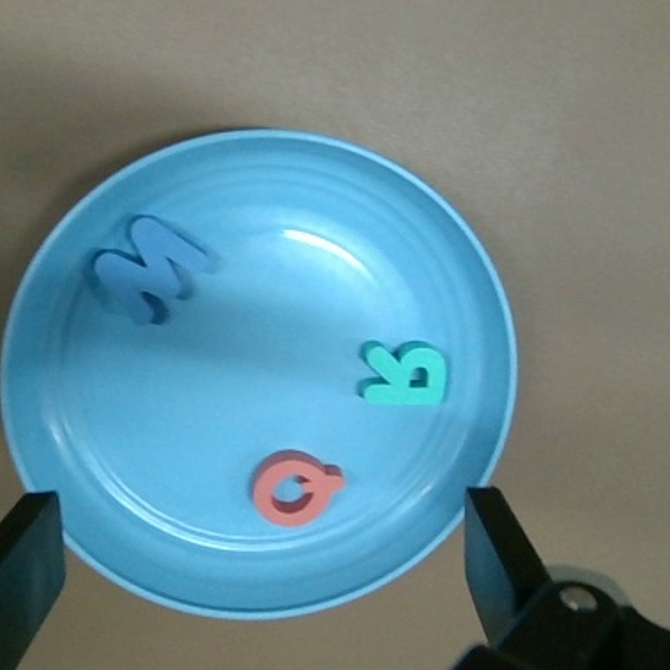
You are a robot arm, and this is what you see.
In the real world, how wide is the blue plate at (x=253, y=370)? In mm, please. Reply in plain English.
The estimated width of the blue plate at (x=253, y=370) is 196 millimetres.
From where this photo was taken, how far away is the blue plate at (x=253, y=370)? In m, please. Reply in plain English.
The blue plate at (x=253, y=370) sits 0.281 metres from the camera.
